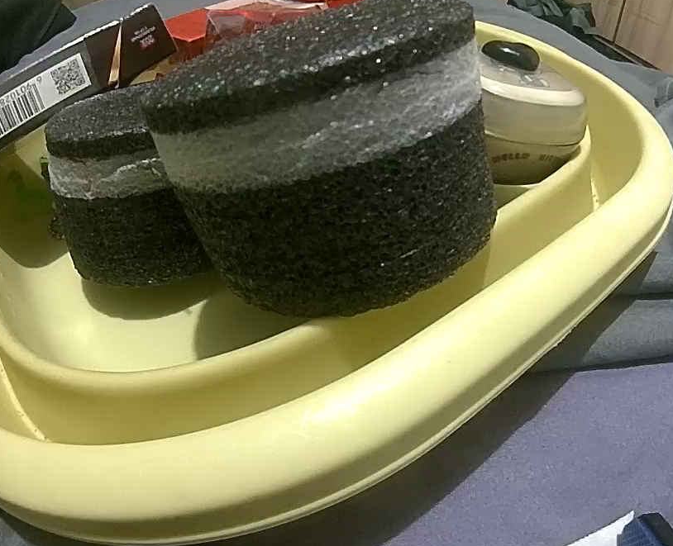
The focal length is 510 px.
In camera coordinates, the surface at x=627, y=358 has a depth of 13.9 centimetres.
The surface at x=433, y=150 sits 8.9 centimetres from the camera.
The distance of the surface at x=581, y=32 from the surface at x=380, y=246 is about 181.9 centimetres.
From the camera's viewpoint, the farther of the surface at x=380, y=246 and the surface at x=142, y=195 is the surface at x=142, y=195.
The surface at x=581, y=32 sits 147.0 centimetres from the camera.
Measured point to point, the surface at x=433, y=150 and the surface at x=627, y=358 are 10.2 centimetres apart.
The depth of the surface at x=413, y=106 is 8.4 centimetres.
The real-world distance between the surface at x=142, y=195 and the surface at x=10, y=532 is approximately 9.7 centimetres.
